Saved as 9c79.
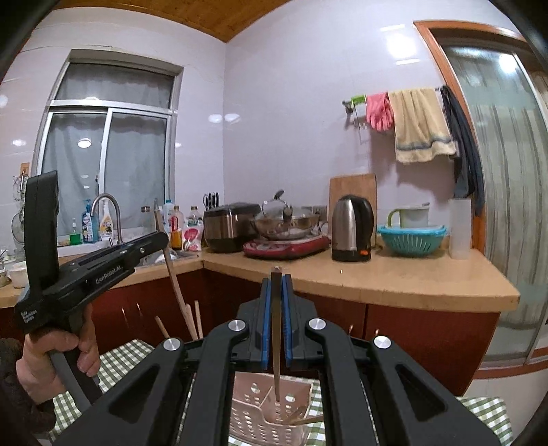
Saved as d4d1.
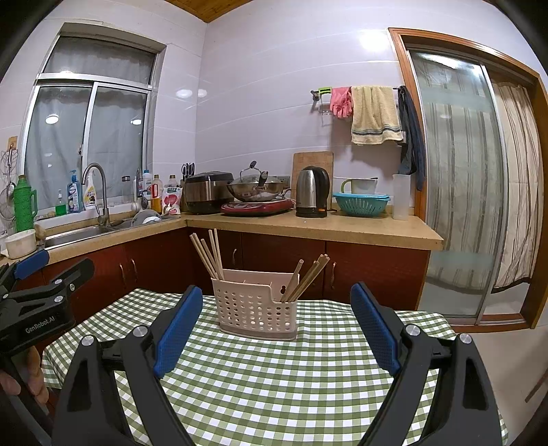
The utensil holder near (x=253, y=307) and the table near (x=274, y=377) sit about 15.5 centimeters from each other.
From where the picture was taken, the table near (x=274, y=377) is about 32.2 centimeters away.
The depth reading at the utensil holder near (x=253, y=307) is 41.9 centimeters.
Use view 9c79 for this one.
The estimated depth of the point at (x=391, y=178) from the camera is 88.1 centimeters.
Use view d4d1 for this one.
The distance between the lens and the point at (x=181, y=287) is 102.4 centimeters.
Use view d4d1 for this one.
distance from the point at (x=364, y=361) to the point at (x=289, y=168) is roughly 119.6 centimeters
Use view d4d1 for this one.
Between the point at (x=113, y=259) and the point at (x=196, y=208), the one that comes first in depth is the point at (x=113, y=259).
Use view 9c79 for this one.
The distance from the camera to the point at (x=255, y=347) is 6.9 centimeters.
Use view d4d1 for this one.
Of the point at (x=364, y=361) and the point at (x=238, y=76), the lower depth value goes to the point at (x=364, y=361).
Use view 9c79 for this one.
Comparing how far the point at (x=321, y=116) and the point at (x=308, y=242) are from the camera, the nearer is the point at (x=308, y=242).
